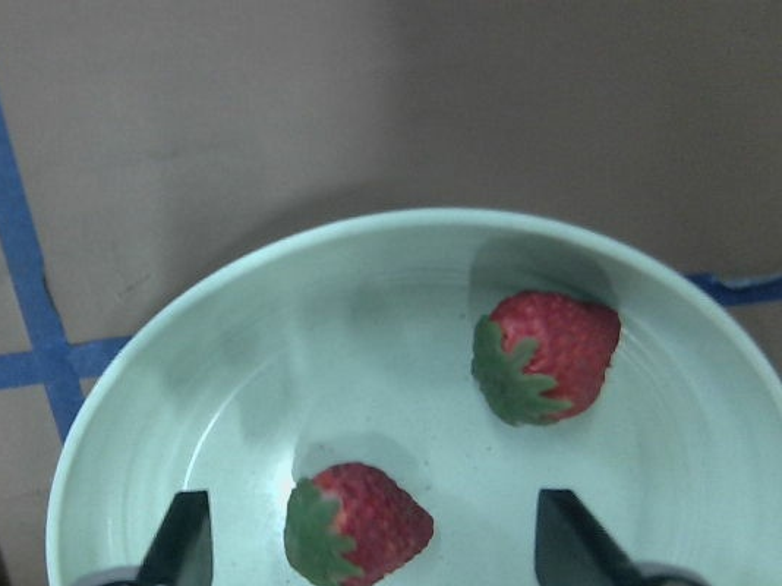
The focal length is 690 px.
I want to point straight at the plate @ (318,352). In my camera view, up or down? up
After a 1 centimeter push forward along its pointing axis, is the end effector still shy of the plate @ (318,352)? yep
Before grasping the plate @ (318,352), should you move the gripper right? nope
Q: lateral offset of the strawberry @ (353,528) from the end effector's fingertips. 0.5 centimeters left
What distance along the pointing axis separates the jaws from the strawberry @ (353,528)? 0.8 centimeters
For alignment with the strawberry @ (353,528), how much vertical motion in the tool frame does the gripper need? 0.7 centimeters down
